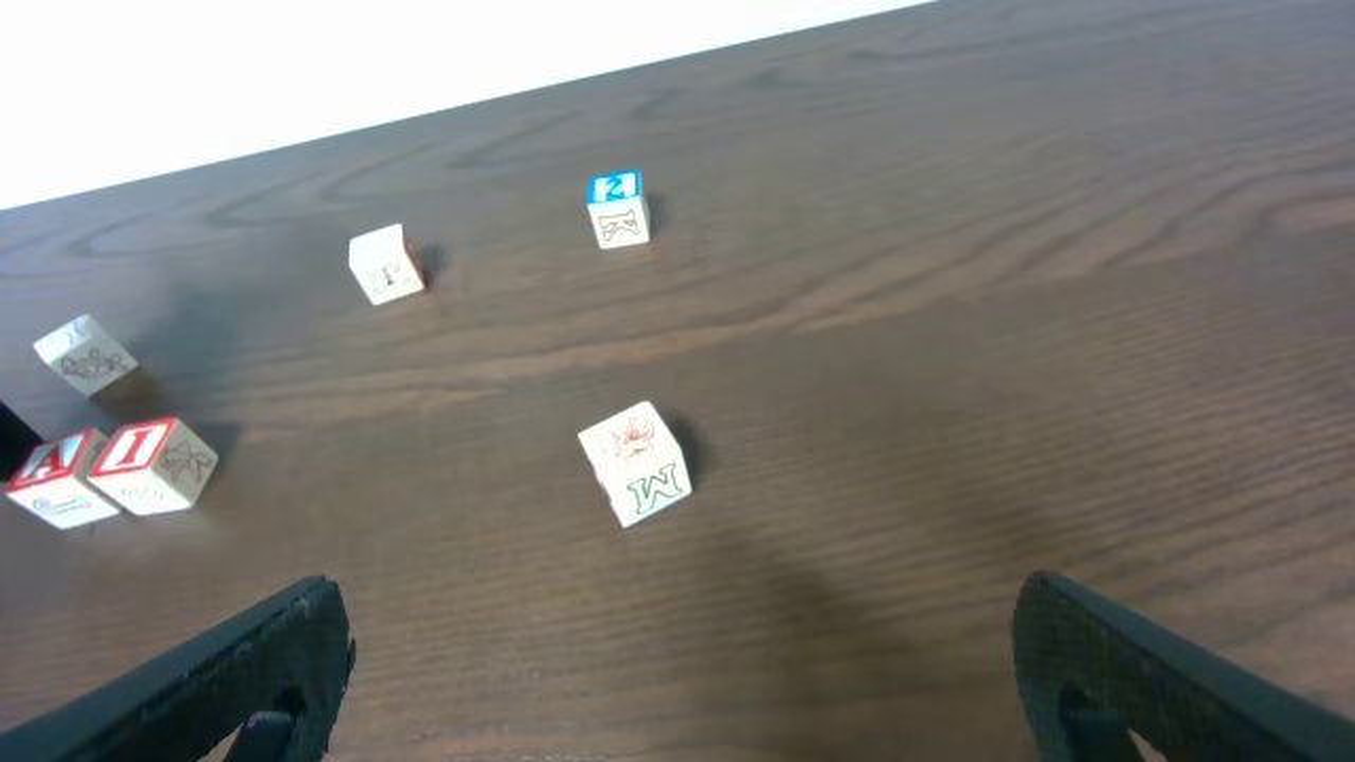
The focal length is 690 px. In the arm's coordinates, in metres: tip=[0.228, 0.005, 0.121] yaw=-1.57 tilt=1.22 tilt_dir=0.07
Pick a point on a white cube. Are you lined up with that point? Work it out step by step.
White cube: pixel (49, 485)
Where the gripper would land if lowered vertically: below the picture
Gap right in the picture ≈ -0.293 m
Gap up in the picture ≈ 0.130 m
Picture right, in the arm's axes = (cos(yaw), sin(yaw)) = (cos(-1.57), sin(-1.57)) = (0.001, -1.000)
Picture up, in the arm's axes = (-sin(yaw), cos(yaw)) = (1.000, 0.001)
Move = gap right × picture right + gap up × picture up = -0.293 × (0.001, -1.000) + 0.130 × (1.000, 0.001) = (0.130, 0.293) m
New position = tip + move = (0.228, 0.005) + (0.130, 0.293) = (0.358, 0.298) m
Distance to move = √(0.130² + 0.293²) = 0.321 m
Lined up (within 0.02 m)? 0.321 ≥ 0.02, so no
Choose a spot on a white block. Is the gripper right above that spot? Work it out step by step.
White block: pixel (384, 265)
Where the gripper would land if lowered vertically: below the picture
Gap right in the picture ≈ -0.182 m
Gap up in the picture ≈ 0.265 m
Picture right, in the arm's axes = (cos(yaw), sin(yaw)) = (cos(-1.57), sin(-1.57)) = (0.001, -1.000)
Picture up, in the arm's axes = (-sin(yaw), cos(yaw)) = (1.000, 0.001)
Move = gap right × picture right + gap up × picture up = -0.182 × (0.001, -1.000) + 0.265 × (1.000, 0.001) = (0.265, 0.182) m
New position = tip + move = (0.228, 0.005) + (0.265, 0.182) = (0.493, 0.187) m
Distance to move = √(0.265² + 0.182²) = 0.321 m
Lined up (within 0.02 m)? 0.321 ≥ 0.02, so no
